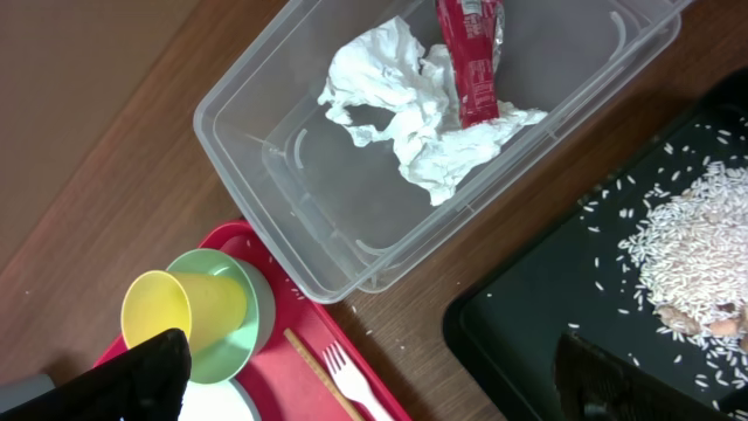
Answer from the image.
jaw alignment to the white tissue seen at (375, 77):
Right 0.2cm / up 4.3cm.
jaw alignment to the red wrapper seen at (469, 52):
Right 7.4cm / up 6.1cm.
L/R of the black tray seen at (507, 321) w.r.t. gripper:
Right.
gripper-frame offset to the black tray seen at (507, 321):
Right 10.6cm / down 13.1cm / forward 16.2cm.
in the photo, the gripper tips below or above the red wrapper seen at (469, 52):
Below.
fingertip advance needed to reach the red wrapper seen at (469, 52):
24.3cm.
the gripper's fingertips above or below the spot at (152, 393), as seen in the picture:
Above.
